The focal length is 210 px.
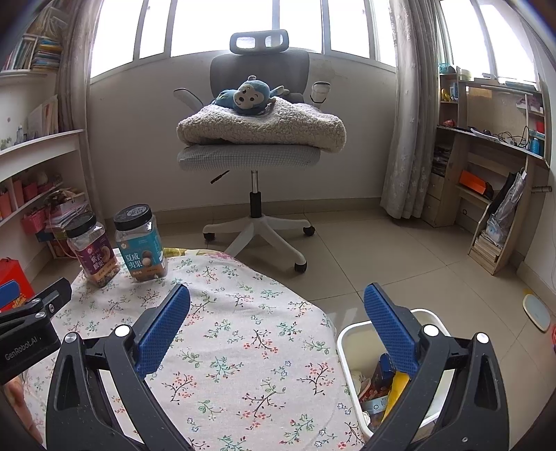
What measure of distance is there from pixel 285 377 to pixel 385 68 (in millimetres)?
1732

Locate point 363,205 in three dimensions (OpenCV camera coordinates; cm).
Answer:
(62.0, -15.5, 147.2)

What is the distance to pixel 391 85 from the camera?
1.125 meters

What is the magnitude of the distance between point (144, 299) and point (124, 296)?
0.200ft

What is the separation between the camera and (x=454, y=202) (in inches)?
46.36

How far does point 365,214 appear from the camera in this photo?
139.8 cm

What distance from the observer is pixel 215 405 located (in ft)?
0.668

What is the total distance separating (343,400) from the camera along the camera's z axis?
0.685 ft

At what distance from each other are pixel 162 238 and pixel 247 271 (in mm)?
847

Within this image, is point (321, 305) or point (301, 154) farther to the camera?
point (321, 305)

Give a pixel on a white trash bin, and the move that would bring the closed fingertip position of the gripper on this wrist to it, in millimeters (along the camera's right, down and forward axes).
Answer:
(348, 343), offset (123, 172, 196)

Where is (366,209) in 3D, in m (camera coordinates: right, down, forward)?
(0.643, -0.124, 1.463)

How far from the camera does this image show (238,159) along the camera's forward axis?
0.593 meters

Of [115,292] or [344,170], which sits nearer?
[115,292]

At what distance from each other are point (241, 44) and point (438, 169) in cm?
144.6

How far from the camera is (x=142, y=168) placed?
1093mm

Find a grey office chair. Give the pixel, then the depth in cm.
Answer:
[254, 153], 60.1 cm

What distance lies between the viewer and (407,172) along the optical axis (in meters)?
1.107

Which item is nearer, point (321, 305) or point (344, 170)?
point (321, 305)
